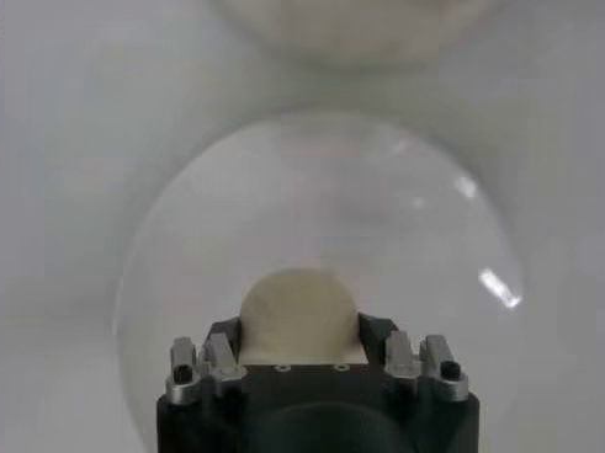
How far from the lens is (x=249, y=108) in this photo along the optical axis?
1.032ft

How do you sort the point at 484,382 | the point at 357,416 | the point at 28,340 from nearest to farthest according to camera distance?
the point at 357,416 < the point at 28,340 < the point at 484,382

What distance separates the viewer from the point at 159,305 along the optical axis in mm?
278

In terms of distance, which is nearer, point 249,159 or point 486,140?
point 249,159

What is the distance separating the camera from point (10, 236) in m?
0.27

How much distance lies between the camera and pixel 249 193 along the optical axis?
299mm

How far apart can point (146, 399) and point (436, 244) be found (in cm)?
24.9

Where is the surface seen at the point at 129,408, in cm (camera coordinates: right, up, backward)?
(-11.7, -12.3, -26.6)

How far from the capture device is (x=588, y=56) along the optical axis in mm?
392

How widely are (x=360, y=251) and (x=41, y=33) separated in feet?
0.93

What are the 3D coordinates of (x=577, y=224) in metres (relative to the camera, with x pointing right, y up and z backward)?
(0.251, 0.002, -0.381)

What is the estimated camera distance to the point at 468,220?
1.092 feet

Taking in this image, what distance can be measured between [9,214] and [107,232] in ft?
0.22

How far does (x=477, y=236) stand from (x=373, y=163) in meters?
0.10

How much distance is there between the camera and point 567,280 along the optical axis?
14.80 inches

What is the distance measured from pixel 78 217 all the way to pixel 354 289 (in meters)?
0.21

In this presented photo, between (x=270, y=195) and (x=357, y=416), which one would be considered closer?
(x=357, y=416)

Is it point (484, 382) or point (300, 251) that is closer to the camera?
point (300, 251)

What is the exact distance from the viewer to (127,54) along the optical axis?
0.968 ft

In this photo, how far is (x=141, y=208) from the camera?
29.2 centimetres

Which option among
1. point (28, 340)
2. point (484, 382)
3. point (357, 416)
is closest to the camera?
point (357, 416)

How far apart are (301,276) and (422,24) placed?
0.839ft

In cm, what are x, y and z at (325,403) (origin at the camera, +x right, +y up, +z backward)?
(0.8, -6.0, -13.6)
